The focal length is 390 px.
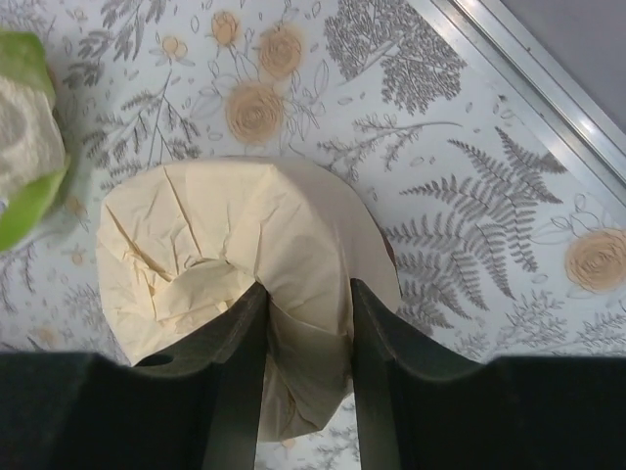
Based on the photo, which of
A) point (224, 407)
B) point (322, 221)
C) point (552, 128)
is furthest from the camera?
point (552, 128)

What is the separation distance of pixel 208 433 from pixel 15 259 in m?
0.329

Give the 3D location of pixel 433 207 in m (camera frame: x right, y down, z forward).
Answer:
(0.077, -0.021, 0.246)

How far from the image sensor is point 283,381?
0.435ft

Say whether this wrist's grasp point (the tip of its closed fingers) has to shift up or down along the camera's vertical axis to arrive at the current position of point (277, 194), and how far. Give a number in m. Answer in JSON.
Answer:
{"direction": "up", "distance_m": 0.034}

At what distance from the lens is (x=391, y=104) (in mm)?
237

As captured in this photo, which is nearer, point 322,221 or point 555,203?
point 322,221

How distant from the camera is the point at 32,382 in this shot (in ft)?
0.107

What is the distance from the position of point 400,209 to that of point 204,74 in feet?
0.509

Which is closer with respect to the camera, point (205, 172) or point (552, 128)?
point (205, 172)

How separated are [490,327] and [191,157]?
0.234 meters

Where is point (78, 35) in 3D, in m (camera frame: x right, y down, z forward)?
(-0.160, -0.138, 0.258)

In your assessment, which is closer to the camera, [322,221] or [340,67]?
[322,221]

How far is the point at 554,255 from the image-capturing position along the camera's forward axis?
240mm

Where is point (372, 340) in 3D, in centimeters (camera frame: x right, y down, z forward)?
(1.4, 2.4, 9.2)

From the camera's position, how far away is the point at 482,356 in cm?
26.1

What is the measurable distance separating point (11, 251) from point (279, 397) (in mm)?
289

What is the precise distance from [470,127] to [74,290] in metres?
0.312

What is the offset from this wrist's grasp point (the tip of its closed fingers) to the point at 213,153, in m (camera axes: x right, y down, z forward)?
(-0.066, -0.078, 0.112)

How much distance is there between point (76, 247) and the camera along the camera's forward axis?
0.960ft

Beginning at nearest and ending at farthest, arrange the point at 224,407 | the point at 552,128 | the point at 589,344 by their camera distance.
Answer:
the point at 224,407 < the point at 552,128 < the point at 589,344

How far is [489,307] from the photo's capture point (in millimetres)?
253

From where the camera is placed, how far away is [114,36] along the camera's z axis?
254mm

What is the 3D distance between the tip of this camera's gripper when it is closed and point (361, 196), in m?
0.117

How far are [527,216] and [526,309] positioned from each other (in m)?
0.062

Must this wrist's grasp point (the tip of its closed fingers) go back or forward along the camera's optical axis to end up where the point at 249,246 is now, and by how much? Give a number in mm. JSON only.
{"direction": "back", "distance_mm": 24}

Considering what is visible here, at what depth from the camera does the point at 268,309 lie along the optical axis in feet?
0.431
